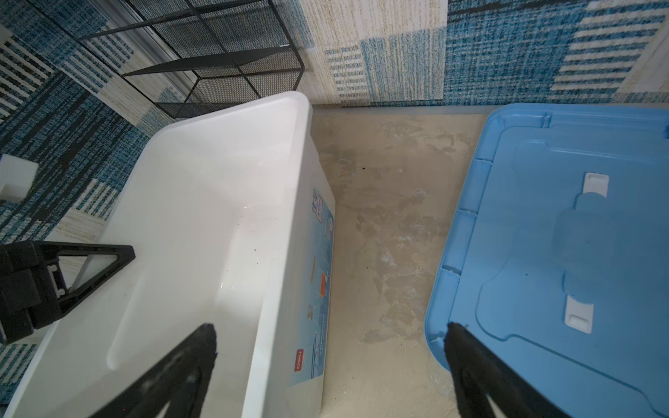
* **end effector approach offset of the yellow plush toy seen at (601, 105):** No yellow plush toy visible.
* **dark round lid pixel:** Can't see any dark round lid.
